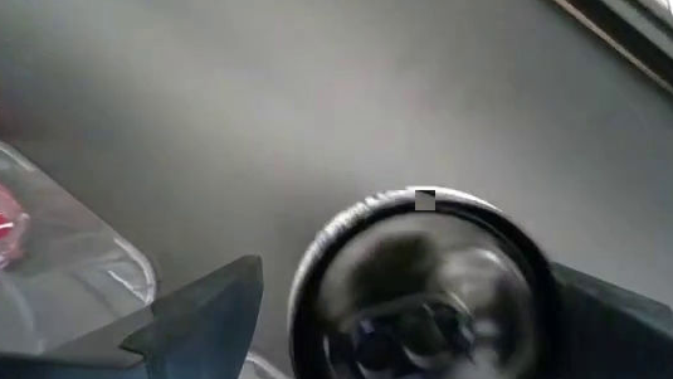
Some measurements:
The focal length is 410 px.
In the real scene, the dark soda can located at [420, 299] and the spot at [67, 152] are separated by 23.8 cm, point to point.
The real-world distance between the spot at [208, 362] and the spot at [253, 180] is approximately 16.0 cm.
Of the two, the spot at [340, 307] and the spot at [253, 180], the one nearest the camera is the spot at [340, 307].
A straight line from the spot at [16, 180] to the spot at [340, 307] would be 24.3 cm long.
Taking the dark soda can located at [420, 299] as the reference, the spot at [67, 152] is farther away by 16.2 cm.
